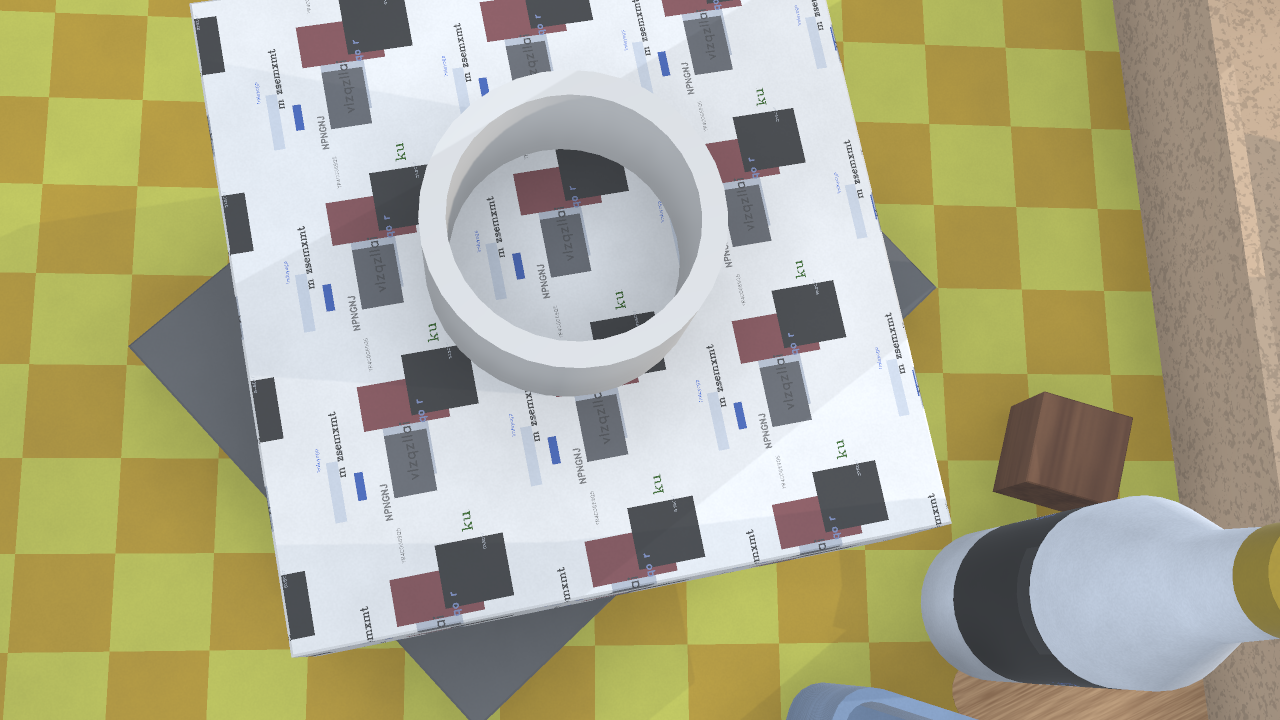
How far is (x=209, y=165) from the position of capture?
0.574 meters

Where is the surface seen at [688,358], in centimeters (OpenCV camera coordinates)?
(1.6, 0.0, 46.5)

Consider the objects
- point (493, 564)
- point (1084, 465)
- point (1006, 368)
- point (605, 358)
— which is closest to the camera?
point (605, 358)

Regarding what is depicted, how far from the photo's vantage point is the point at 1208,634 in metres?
0.390

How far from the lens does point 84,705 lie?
0.529 metres

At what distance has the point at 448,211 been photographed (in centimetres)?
43.4

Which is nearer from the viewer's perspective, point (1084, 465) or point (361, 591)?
point (361, 591)

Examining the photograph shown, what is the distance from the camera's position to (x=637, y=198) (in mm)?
474

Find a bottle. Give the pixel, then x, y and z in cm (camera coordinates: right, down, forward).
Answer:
(1103, 596), at (13.7, 7.0, 42.0)

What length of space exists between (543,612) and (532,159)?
166 millimetres

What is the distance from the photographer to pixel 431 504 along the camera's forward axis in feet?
1.464

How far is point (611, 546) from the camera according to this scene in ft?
1.477

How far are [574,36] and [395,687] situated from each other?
0.252 m

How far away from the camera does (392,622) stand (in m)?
0.438

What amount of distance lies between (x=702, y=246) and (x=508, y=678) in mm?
187

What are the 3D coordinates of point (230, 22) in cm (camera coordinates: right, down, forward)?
(-13.5, -11.2, 47.0)

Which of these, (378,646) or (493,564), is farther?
(378,646)

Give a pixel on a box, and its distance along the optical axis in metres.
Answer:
[556, 251], 0.467 metres

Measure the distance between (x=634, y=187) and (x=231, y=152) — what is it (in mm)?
132
